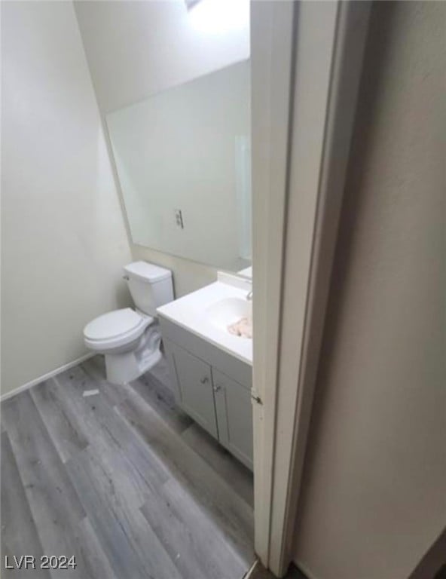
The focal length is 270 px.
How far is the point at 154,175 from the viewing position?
1758 millimetres

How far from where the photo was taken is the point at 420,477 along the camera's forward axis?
51cm

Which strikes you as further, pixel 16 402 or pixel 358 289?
pixel 16 402

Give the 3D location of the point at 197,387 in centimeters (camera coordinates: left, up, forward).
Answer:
(12, -48, 131)

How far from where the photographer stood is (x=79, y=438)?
1.56 m

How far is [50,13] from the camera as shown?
61.4 inches

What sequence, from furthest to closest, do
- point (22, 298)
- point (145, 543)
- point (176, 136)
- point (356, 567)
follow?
point (22, 298), point (176, 136), point (145, 543), point (356, 567)

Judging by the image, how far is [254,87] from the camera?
41cm

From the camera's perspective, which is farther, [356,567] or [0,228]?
[0,228]

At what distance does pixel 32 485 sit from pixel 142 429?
1.83ft

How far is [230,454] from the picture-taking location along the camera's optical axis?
141 cm

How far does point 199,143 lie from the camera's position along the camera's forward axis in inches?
55.8

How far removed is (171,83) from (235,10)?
492 millimetres

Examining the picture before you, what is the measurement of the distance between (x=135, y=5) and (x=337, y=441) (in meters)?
2.02

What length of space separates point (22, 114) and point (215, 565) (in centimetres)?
246

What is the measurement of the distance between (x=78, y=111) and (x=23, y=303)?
134 cm

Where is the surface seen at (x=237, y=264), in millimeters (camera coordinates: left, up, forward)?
(-81, 139, 1480)

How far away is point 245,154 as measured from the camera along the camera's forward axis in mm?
1230

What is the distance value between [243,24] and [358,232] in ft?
3.51

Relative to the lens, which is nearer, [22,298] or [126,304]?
[22,298]

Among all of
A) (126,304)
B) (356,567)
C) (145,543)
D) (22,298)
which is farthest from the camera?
(126,304)

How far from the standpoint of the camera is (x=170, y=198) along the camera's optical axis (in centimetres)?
172

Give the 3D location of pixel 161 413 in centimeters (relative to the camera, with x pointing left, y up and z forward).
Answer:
(38, -77, 167)
